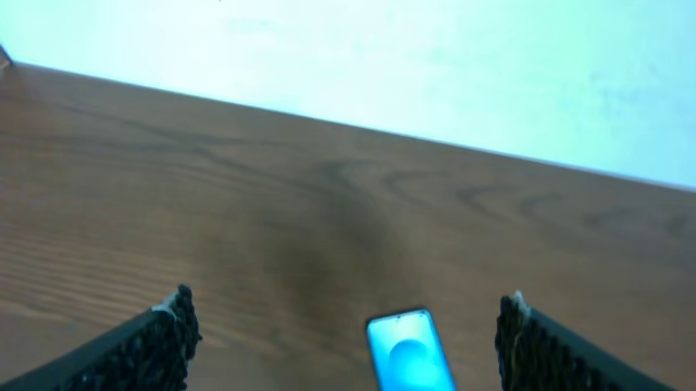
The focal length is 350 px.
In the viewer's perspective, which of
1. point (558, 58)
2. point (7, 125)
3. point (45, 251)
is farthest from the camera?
point (7, 125)

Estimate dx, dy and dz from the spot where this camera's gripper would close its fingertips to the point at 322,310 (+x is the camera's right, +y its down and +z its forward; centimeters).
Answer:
(-3.0, 9.2, 29.4)

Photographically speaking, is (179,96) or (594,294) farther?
(179,96)

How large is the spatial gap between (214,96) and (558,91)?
500mm

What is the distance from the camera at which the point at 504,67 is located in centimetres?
45.8

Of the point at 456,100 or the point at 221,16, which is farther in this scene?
the point at 456,100

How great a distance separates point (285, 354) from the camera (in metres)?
0.357

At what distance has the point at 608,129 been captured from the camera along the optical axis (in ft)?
1.694

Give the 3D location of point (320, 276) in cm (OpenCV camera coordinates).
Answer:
(-3.6, 9.4, 41.1)

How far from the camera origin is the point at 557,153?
56.5 centimetres

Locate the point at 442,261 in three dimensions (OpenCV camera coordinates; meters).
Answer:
(0.115, 0.082, 0.445)

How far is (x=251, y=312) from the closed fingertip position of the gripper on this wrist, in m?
0.314

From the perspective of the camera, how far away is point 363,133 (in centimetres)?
56.1

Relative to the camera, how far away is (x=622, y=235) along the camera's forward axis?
509 millimetres

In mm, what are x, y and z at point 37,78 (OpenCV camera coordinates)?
(-480, -180, 535)

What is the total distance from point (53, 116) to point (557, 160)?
2.513ft

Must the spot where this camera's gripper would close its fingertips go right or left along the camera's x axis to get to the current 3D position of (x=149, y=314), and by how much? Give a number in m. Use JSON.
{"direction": "left", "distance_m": 0.045}

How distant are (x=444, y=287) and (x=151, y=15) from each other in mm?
509

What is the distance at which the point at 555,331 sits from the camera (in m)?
0.074

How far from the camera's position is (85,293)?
1.197 feet

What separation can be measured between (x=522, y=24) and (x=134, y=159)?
52.1 centimetres

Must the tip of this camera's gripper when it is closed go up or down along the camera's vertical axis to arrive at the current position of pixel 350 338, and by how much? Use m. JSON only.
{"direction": "down", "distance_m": 0.118}

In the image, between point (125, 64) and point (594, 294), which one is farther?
point (125, 64)

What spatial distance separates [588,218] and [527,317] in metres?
0.536

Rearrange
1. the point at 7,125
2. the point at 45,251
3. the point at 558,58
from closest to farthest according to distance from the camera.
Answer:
1. the point at 45,251
2. the point at 558,58
3. the point at 7,125

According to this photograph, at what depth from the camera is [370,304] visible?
1.310 ft

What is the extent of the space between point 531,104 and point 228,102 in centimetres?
45.3
